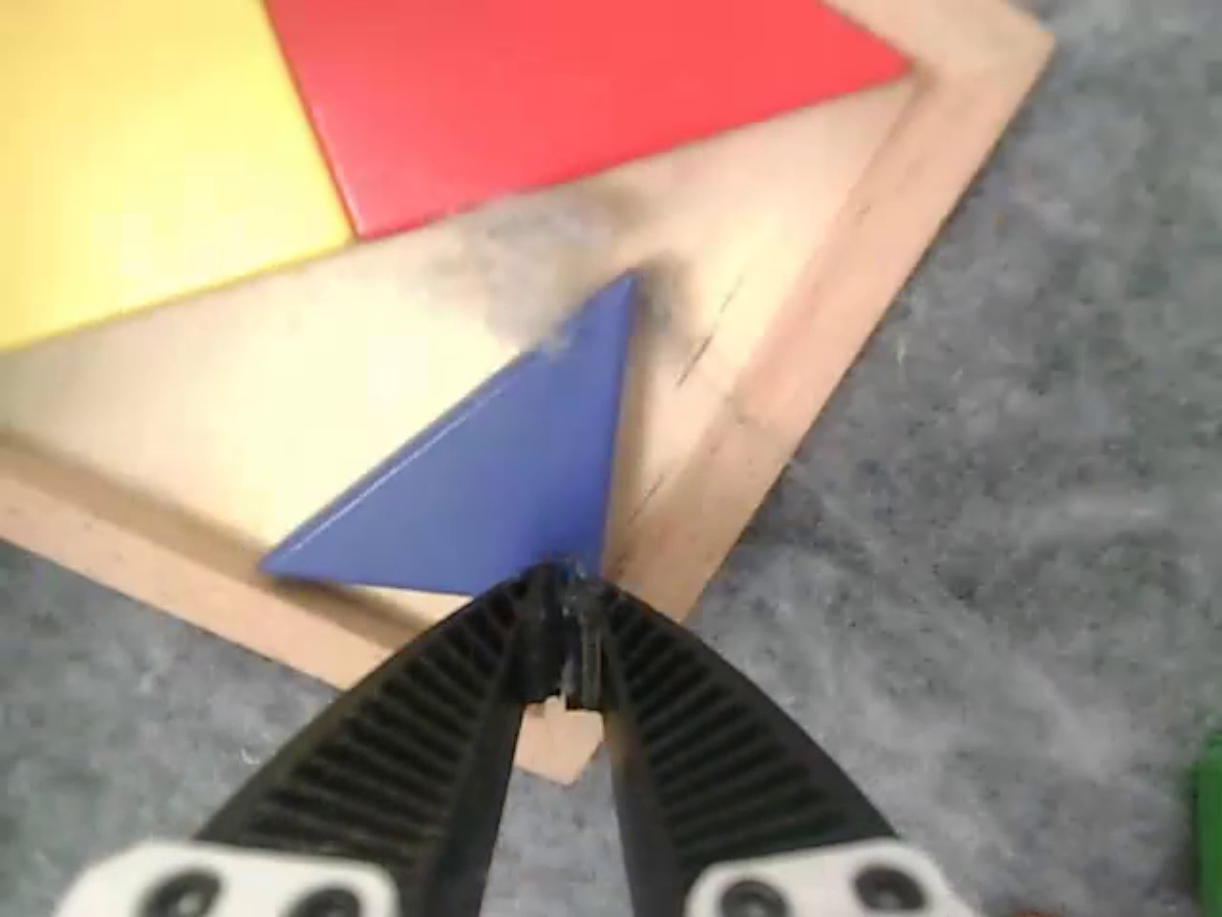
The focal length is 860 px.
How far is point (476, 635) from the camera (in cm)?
10.8
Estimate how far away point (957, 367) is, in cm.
12.0
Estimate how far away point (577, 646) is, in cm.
11.7
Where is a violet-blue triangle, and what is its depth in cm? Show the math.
Position in the image: (487, 480)
Opposite edges: (441, 417), (552, 558)
Size in pixels = sqrt((552 - 441)^2 + (558 - 417)^2) = 179 px
Physical size: about 2.7 cm
Distance from the camera = focal length * physical size / size in pixels = 860 * 2.7 / 179 = 13.0 cm
